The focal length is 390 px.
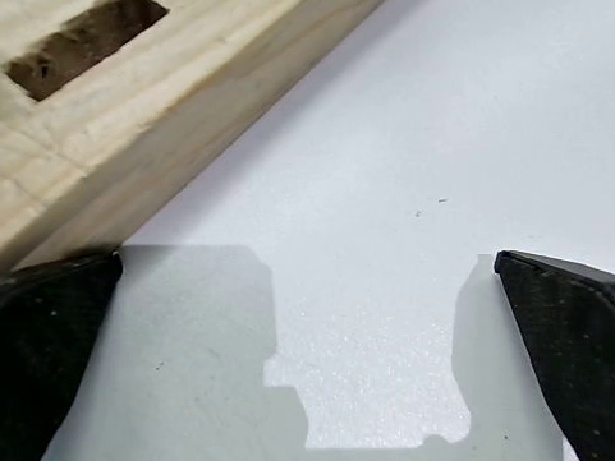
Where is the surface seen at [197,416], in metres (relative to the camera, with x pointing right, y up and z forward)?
(-0.025, -0.043, 0.086)

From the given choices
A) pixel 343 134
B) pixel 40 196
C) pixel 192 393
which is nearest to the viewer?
pixel 40 196

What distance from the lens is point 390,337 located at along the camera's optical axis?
0.096 meters

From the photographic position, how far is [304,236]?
105 mm

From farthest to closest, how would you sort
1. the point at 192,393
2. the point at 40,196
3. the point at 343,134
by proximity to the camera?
the point at 343,134, the point at 192,393, the point at 40,196

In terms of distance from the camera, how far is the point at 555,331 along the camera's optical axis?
2.97 inches

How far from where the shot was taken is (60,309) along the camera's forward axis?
2.76 inches

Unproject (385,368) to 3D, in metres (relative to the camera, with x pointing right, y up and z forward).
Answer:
(0.019, -0.033, 0.093)

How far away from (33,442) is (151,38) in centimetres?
8.3

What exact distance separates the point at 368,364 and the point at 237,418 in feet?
0.109

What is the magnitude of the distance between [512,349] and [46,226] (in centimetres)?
10.4

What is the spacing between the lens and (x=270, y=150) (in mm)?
114

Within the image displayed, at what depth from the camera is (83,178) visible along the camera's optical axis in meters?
0.069

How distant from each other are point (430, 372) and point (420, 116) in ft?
0.246

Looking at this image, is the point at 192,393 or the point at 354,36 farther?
the point at 354,36

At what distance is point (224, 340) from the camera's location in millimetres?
93

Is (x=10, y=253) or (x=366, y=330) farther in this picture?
(x=366, y=330)

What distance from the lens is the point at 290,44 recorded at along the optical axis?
8.8 cm

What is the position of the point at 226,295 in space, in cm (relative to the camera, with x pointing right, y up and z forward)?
(-2.0, -1.7, 9.8)

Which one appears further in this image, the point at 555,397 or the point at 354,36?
the point at 354,36

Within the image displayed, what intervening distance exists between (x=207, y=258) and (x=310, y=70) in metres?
0.066

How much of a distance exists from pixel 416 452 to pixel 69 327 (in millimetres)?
78

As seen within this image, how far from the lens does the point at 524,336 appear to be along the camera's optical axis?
0.279 ft
